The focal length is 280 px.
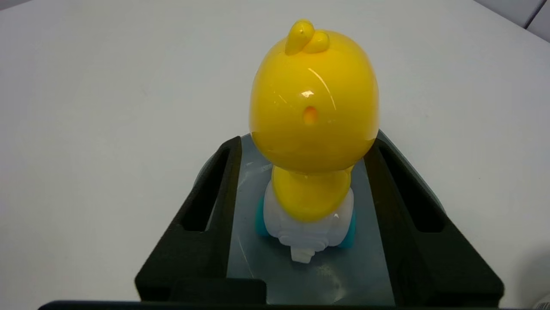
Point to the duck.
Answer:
(313,128)

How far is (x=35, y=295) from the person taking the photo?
0.18m

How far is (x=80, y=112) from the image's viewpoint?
10.29 inches

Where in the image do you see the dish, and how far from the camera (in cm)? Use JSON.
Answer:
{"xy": [253, 258], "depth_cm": 17.1}

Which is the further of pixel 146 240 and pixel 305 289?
pixel 146 240

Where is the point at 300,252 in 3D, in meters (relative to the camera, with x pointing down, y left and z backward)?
(0.052, -0.013, -0.152)

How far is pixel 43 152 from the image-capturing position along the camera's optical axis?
0.785 feet

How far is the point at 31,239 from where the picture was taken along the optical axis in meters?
0.20

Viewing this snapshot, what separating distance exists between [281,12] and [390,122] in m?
0.19

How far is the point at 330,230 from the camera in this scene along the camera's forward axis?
5.64 inches

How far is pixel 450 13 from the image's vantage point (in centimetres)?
28.6

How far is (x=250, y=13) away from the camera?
32.0 cm

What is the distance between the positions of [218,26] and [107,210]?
222 mm

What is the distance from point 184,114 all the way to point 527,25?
0.33 m

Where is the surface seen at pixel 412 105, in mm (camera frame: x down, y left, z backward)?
(-42, -111, -227)

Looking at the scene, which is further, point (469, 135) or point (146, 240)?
point (469, 135)

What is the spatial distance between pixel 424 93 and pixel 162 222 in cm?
23.0

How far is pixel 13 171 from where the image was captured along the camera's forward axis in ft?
0.76

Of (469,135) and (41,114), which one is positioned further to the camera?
(41,114)
